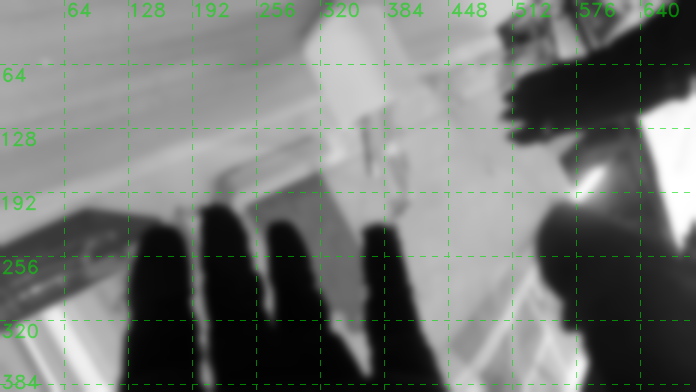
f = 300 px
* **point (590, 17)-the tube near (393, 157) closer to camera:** The tube near (393, 157).
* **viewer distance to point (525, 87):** 325 mm.
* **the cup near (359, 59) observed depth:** 306 mm.
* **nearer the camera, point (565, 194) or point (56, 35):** Point (56, 35).
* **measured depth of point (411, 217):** 729 mm.
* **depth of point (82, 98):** 237 mm.
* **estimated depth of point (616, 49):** 257 mm.
